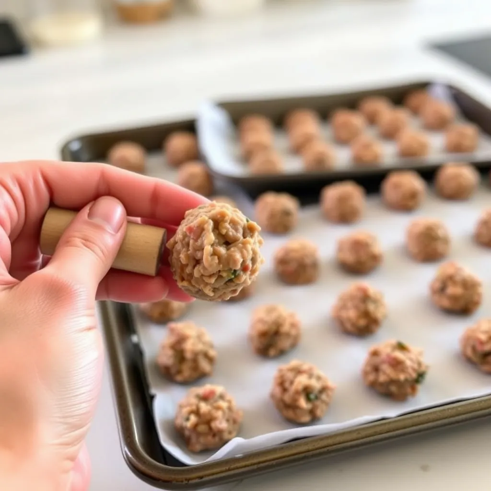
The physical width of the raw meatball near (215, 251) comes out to 4.0 cm.
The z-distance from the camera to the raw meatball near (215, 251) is 39.2 cm.
